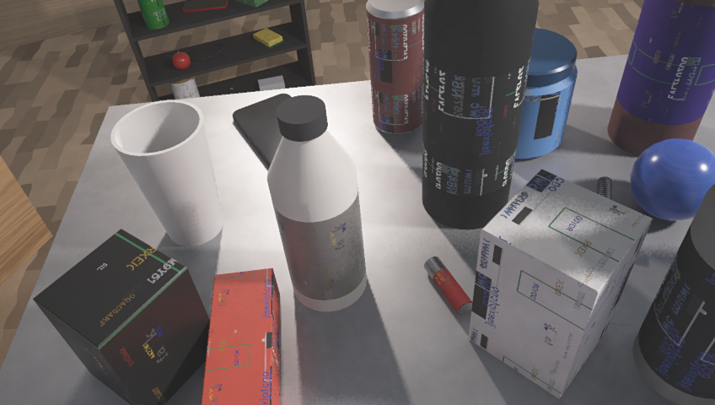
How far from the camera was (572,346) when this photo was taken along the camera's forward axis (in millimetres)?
337

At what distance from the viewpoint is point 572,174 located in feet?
1.743

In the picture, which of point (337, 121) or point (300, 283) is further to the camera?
point (337, 121)

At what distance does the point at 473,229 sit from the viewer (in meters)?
0.491

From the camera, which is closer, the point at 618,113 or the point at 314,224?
the point at 314,224

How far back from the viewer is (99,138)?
623 mm

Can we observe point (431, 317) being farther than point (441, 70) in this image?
Yes

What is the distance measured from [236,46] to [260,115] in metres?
1.586

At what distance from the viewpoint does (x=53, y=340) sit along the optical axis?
440 mm

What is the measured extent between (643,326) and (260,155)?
1.212 ft

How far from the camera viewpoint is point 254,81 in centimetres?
223.6

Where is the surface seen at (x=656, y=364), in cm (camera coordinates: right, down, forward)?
(19.1, 10.3, 36.7)

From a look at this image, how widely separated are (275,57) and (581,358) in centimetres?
218.0

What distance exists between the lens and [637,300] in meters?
0.429

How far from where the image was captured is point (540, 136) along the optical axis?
52.6cm

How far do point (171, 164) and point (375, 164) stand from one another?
0.206 meters

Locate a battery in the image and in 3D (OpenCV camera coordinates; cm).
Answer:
(448, 285), at (6.8, 6.3, 43.4)

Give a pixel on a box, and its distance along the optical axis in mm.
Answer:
(552, 278), 315 mm

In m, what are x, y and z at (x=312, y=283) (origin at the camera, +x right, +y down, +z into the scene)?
(-0.033, 0.059, 0.419)

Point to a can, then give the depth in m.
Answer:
[396, 63], 0.529 m
